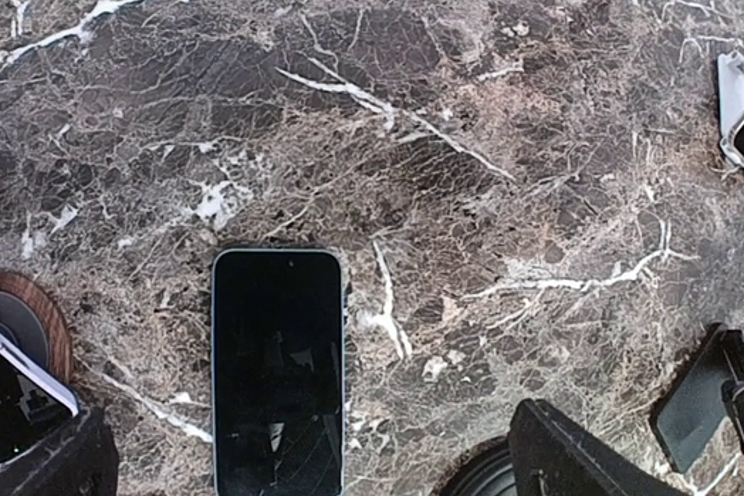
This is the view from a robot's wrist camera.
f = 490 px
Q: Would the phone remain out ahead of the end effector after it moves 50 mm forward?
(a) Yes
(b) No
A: (a)
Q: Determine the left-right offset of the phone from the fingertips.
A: 18 mm to the left.
